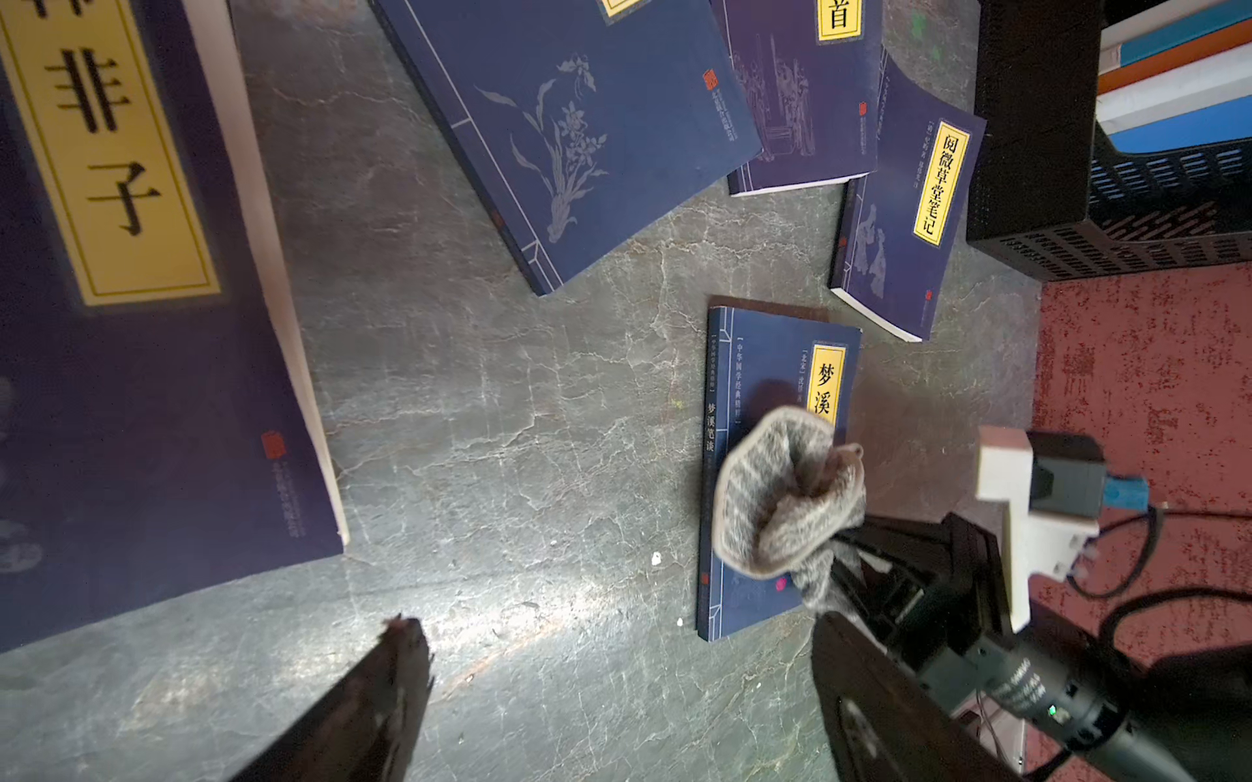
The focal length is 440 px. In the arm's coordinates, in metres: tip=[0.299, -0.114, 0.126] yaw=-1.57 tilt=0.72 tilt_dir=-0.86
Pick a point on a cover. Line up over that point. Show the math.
Cover: pixel (163, 487)
Going straight down, the gripper lands at: (473, 507)
Gap right in the picture ≈ -0.090 m
Gap up in the picture ≈ 0.025 m
Picture right, in the arm's axes = (cos(yaw), sin(yaw)) = (cos(-1.57), sin(-1.57)) = (0.001, -1.000)
Picture up, in the arm's axes = (-sin(yaw), cos(yaw)) = (1.000, 0.001)
Move = gap right × picture right + gap up × picture up = -0.090 × (0.001, -1.000) + 0.025 × (1.000, 0.001) = (0.025, 0.090) m
Target = tip + move = (0.299, -0.114) + (0.025, 0.090) = (0.324, -0.024) m
Distance to move = √(0.025² + 0.090²) = 0.093 m
Lined up to begin with (within 0.02 m)? 0.093 ≥ 0.02, so no
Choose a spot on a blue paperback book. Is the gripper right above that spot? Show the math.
Blue paperback book: pixel (902, 207)
Going straight down, the gripper lands at: (473, 507)
Gap right in the picture ≈ 0.345 m
Gap up in the picture ≈ 0.184 m
Picture right, in the arm's axes = (cos(yaw), sin(yaw)) = (cos(-1.57), sin(-1.57)) = (0.001, -1.000)
Picture up, in the arm's axes = (-sin(yaw), cos(yaw)) = (1.000, 0.001)
Move = gap right × picture right + gap up × picture up = 0.345 × (0.001, -1.000) + 0.184 × (1.000, 0.001) = (0.184, -0.345) m
Target = tip + move = (0.299, -0.114) + (0.184, -0.345) = (0.483, -0.459) m
Distance to move = √(0.184² + (-0.345)²) = 0.391 m
Lined up (within 0.02 m)? 0.391 ≥ 0.02, so no
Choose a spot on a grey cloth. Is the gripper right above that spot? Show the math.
Grey cloth: pixel (789, 495)
Going straight down, the gripper lands at: (473, 507)
Gap right in the picture ≈ 0.173 m
Gap up in the picture ≈ -0.013 m (measured parallel to the ground, though from here the point appears above the landing spot)
Picture right, in the arm's axes = (cos(yaw), sin(yaw)) = (cos(-1.57), sin(-1.57)) = (0.001, -1.000)
Picture up, in the arm's axes = (-sin(yaw), cos(yaw)) = (1.000, 0.001)
Move = gap right × picture right + gap up × picture up = 0.173 × (0.001, -1.000) + (-0.013) × (1.000, 0.001) = (-0.013, -0.173) m
Target = tip + move = (0.299, -0.114) + (-0.013, -0.173) = (0.286, -0.287) m
Distance to move = √((-0.013)² + (-0.173)²) = 0.173 m
Lined up (within 0.02 m)? 0.173 ≥ 0.02, so no
